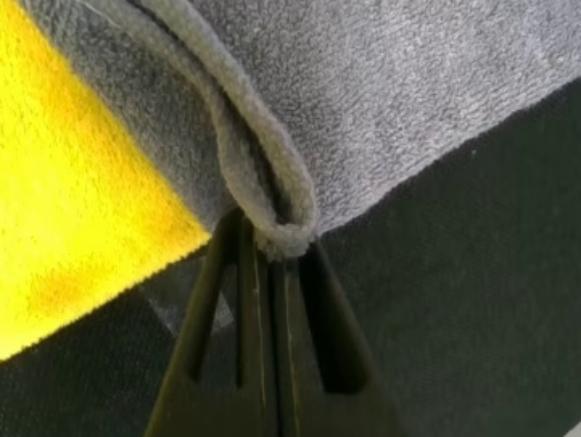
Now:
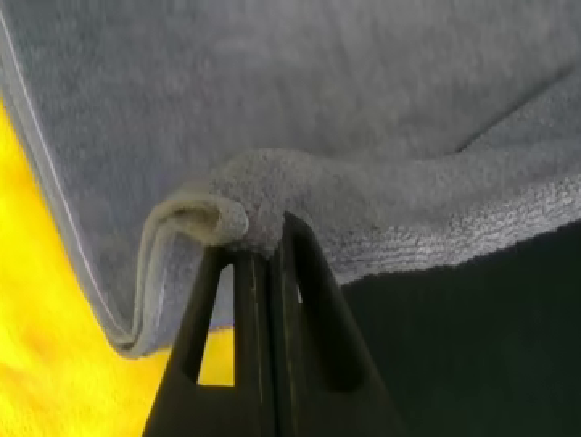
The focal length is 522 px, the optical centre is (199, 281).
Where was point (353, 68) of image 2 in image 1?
out of view
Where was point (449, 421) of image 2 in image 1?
[495, 287]
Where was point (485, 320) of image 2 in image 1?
[568, 140]
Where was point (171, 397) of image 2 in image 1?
on the gripper
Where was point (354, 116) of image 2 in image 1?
out of view
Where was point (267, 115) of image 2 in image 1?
out of view
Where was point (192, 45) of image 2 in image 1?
out of view
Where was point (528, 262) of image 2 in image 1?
out of view
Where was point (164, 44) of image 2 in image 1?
out of view
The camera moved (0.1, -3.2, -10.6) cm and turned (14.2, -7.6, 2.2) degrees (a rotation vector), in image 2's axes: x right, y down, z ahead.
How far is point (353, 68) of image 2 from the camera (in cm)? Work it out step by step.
Match in image 1: out of view, so can't triangulate
Depth by eye ~ 24.4 cm
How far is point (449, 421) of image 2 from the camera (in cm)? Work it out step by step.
Match in image 1: (495, 287)
Lens distortion: small
Without the rotation = (495, 287) rotated by (-14.2, 7.6, -2.2) degrees = (610, 412)
Parallax in x = 610 - 449 = 161 px
Pixels from centre = 610 - 199 = 411 px
Depth = (focal length * move right - pixels from centre * move ahead) / parallax = (522 * 0.1 - 411 * (-10.6)) / 161 = (52.2 - (-4356.6)) / 161 = 4408.8 / 161 = 27.4 cm
